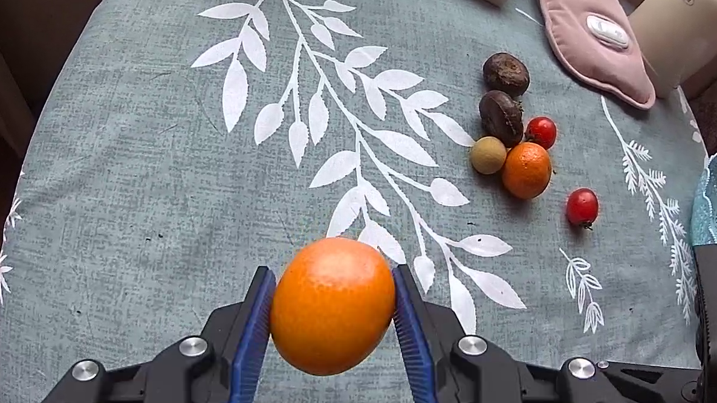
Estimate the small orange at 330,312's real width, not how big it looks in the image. 3.5 cm
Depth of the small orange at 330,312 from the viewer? 9.8 cm
